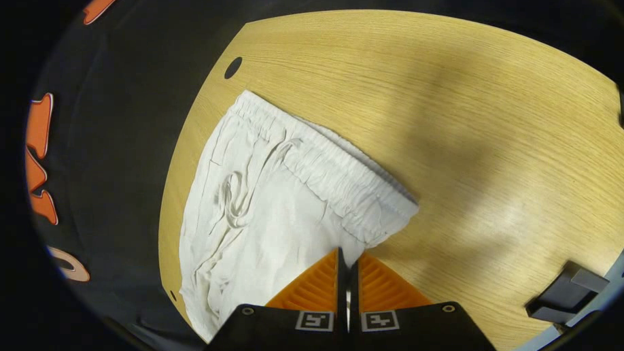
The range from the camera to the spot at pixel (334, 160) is 18.0 cm.
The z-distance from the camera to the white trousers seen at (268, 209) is 21.6 cm.
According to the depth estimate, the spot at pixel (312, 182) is 18.8 cm from the camera.
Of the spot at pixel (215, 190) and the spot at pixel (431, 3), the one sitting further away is the spot at pixel (431, 3).
